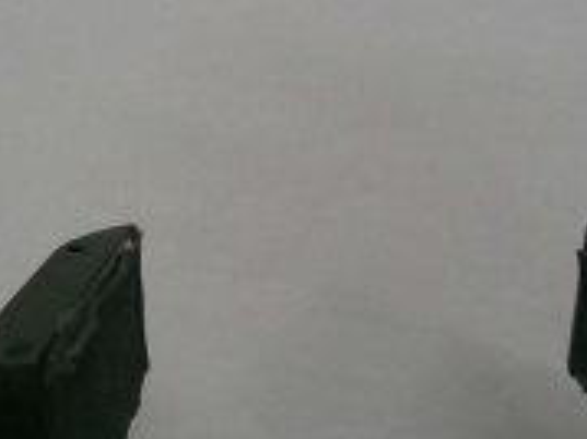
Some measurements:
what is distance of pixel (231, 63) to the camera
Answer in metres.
0.165

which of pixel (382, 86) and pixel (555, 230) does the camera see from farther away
pixel (382, 86)

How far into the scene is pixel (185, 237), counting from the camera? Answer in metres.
0.142

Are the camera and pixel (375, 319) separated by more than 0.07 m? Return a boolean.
True

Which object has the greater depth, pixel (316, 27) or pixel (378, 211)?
pixel (316, 27)

